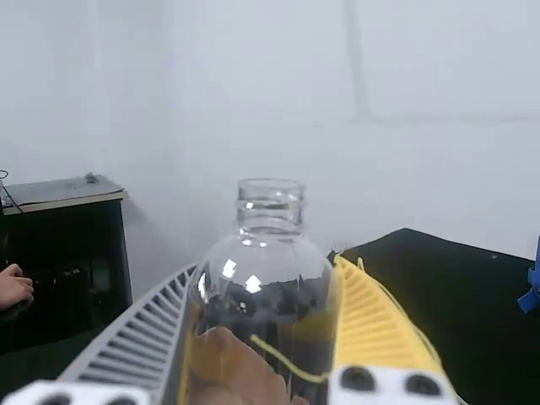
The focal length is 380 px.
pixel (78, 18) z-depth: 1.9 m.
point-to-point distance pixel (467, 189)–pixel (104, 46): 1.9 m.
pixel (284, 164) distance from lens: 1.1 m.
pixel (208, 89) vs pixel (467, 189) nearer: Pixel (467, 189).
